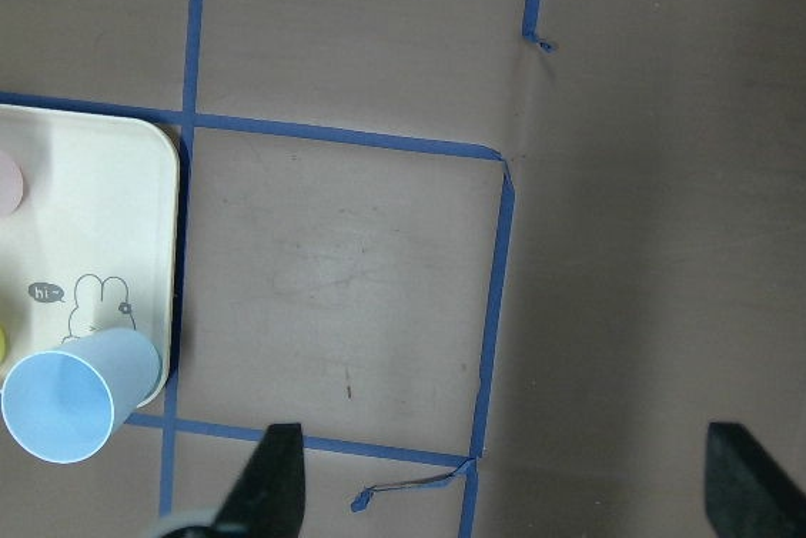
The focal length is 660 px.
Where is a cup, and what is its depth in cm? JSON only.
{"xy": [72, 394], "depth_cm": 48.1}
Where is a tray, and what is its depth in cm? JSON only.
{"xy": [87, 244], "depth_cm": 50.0}
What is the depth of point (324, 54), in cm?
47.5
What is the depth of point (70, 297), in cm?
50.6
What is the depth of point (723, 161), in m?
0.470
